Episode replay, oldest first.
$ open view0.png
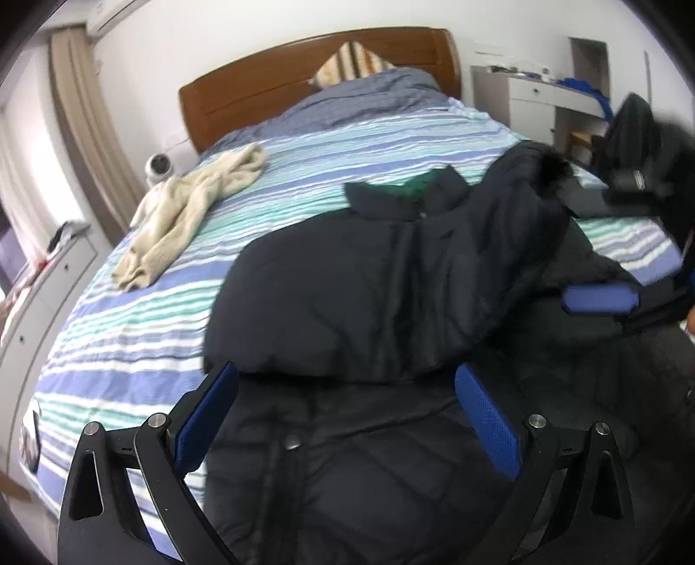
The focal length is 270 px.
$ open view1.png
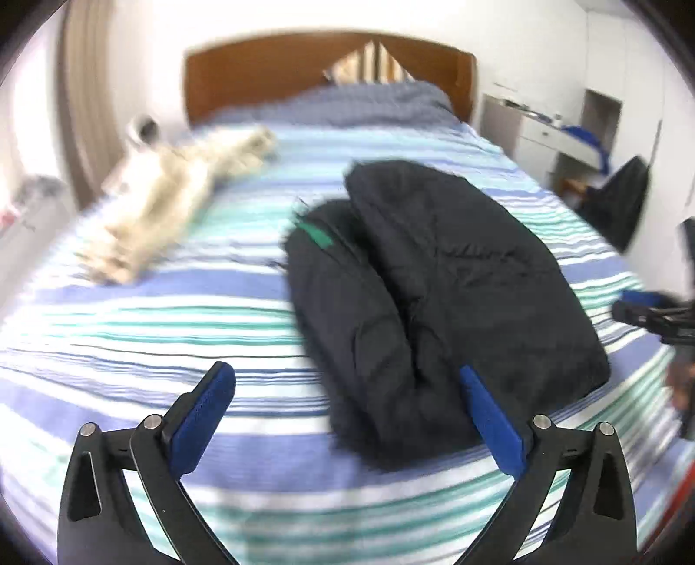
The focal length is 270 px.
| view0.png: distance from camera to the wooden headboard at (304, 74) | 47 inches. |
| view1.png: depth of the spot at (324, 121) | 42 inches. |
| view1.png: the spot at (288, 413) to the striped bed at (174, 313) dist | 8 inches. |
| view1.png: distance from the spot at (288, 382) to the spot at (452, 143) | 45 inches. |
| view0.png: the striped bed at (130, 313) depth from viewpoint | 14 inches. |
